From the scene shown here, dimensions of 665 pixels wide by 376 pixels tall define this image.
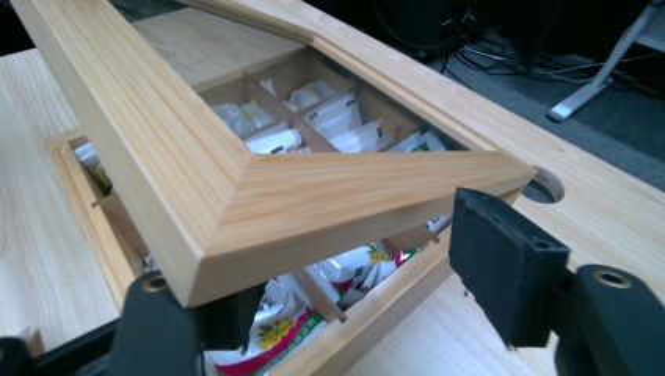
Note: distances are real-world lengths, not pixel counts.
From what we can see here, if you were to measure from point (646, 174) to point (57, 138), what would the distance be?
1.737 m

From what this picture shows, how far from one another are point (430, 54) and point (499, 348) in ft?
5.478

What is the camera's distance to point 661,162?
1.329 meters

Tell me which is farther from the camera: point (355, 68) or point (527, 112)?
point (527, 112)

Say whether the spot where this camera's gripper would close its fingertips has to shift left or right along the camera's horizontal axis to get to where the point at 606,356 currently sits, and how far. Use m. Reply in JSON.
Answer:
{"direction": "right", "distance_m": 0.032}

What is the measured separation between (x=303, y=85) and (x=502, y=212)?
28.4 cm

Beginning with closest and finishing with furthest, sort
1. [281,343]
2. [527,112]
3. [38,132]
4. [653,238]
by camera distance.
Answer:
[281,343], [653,238], [38,132], [527,112]

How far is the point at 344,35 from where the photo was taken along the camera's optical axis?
0.502 m

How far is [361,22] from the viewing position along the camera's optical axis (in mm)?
1597

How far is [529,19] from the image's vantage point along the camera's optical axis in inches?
59.15

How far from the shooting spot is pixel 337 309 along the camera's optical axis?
16.1cm

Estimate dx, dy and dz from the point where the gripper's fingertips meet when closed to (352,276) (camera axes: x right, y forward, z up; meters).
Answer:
(0.002, 0.075, -0.042)

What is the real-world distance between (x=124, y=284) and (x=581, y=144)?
1.666 metres

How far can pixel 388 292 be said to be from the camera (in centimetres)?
16.9

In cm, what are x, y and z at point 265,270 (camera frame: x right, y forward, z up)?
(-1.4, 7.2, -1.7)

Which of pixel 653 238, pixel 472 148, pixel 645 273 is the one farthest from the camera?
pixel 653 238

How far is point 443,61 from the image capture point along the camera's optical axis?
5.619 feet

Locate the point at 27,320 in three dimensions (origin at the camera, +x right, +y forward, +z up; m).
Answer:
(-0.201, 0.225, -0.088)

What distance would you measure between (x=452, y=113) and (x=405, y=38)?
1.363 meters

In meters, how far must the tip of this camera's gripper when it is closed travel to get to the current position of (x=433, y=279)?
0.130

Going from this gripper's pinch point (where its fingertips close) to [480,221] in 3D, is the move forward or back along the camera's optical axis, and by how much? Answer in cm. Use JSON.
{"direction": "back", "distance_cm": 3.0}

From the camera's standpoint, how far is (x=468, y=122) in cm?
38.2

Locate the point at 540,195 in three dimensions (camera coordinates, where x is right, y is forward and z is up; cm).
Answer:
(19.4, 31.6, -0.7)

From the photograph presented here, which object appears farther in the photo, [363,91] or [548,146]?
[548,146]

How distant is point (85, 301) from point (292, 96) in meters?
0.232

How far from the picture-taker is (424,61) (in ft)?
5.492
